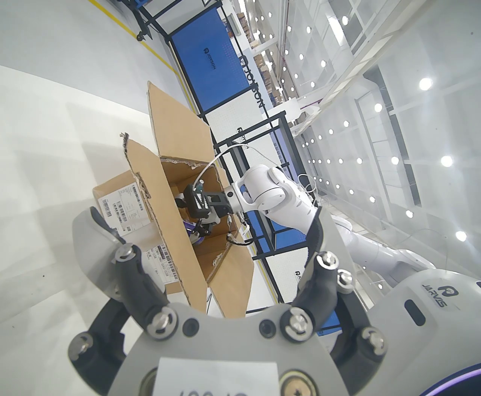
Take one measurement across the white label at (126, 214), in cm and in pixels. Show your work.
True size: about 7.7 cm
Edges: (116, 191), (133, 230)
Size in pixels = sqrt((133 - 116)^2 + (230 - 191)^2) = 43 px
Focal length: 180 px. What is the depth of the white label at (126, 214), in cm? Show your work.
Distance from the camera = focal length * true size / size in pixels = 180 * 7.7 / 43 = 32.2 cm
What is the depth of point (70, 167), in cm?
30.8
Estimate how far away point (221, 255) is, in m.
0.41
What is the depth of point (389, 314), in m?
0.39
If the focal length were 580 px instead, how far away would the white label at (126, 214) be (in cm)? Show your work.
Distance from the camera = focal length * true size / size in pixels = 580 * 7.7 / 43 = 103.9 cm
